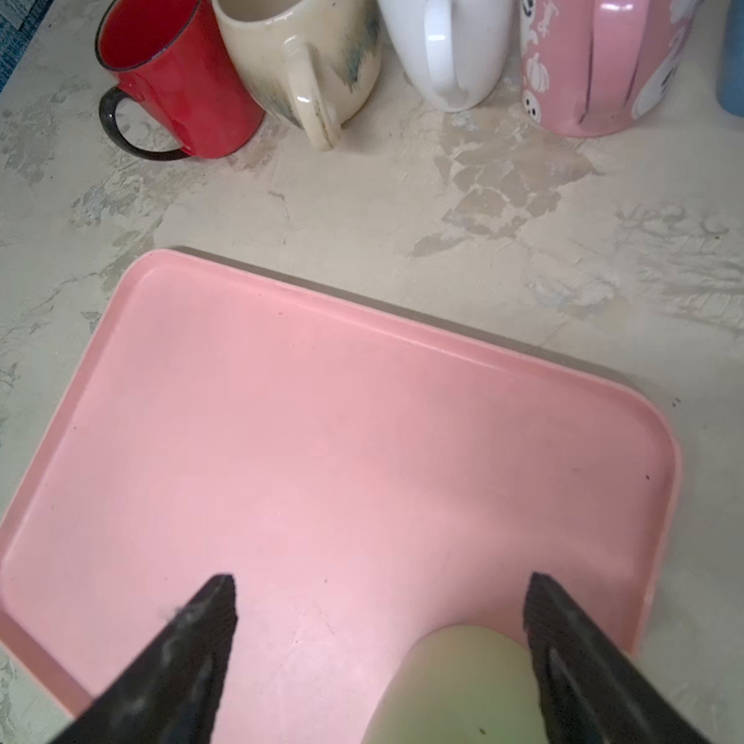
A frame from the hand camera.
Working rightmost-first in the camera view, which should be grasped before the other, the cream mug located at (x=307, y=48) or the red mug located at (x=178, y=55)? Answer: the cream mug
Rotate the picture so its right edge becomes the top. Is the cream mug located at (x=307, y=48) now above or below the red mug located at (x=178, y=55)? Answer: above
